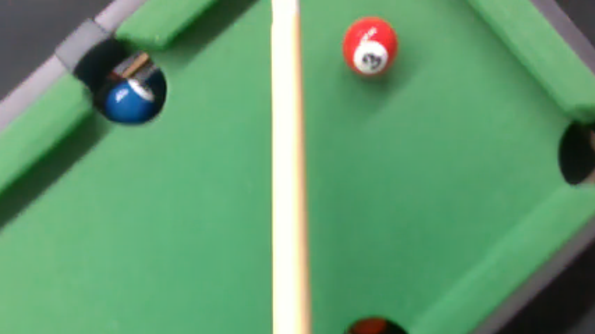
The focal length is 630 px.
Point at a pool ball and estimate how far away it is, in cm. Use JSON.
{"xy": [371, 36], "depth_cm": 29.1}
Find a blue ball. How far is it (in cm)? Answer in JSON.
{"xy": [131, 105], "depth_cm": 30.4}
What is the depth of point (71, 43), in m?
0.293
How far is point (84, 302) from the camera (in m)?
0.306
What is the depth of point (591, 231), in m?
0.311
